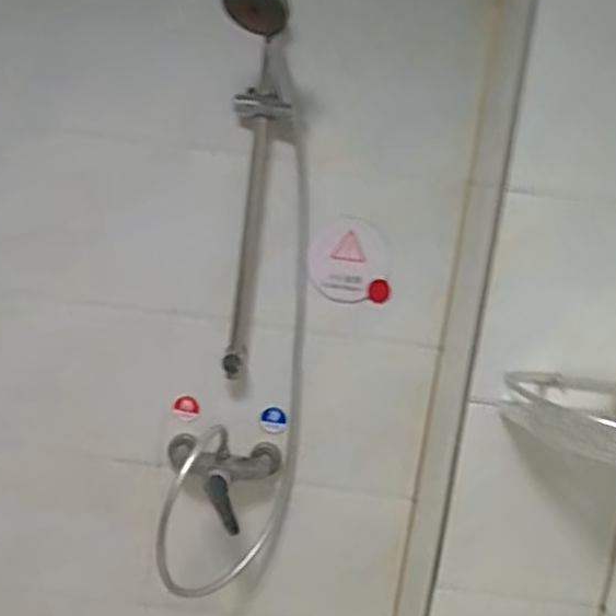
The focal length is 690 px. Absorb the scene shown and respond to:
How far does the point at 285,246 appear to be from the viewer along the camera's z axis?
1185 millimetres

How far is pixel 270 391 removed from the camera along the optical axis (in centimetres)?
125.1

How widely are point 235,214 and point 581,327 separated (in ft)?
1.87

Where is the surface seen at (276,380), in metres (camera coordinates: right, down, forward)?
(-0.057, 0.129, 1.247)

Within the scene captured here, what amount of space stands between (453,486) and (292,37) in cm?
72.2

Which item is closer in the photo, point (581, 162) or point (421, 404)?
point (581, 162)

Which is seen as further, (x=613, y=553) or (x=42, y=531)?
(x=42, y=531)

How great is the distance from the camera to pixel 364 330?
122.5cm

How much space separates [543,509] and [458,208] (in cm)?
48.9

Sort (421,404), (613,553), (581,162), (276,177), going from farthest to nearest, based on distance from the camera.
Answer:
(421,404) > (276,177) > (613,553) > (581,162)

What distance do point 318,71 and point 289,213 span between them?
235mm

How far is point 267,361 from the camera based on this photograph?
48.70 inches

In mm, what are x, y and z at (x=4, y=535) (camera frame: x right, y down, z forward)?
(-596, 447, 1374)

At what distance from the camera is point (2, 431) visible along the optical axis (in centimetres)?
130.7

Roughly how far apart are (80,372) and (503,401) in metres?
0.74

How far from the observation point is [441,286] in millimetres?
1193

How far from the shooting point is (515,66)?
2.996 ft

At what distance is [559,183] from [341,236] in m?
0.38

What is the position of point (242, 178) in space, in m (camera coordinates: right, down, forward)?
(-0.108, -0.212, 1.134)

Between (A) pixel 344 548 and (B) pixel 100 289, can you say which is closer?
(B) pixel 100 289

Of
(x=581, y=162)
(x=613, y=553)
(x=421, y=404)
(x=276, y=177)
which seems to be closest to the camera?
(x=581, y=162)

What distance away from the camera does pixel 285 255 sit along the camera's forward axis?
118.6cm

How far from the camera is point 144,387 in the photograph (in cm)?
124.7
